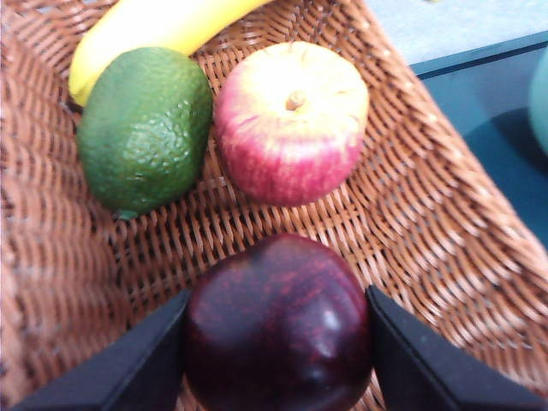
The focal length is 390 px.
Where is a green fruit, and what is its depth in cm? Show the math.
Location: (143, 128)
Edge pixels: (125, 217), (161, 48)
Size in the image = √((161 - 125)² + (217 - 48)²) = 173 px
Real size ≈ 8.0 cm
Distance = focal length × real size / size in the image = 390 × 8.0 / 173 = 18.0 cm
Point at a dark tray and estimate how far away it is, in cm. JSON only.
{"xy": [478, 86], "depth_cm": 27.2}
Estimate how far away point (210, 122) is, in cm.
18.6
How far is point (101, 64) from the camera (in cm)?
19.4
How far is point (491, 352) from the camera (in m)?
0.164
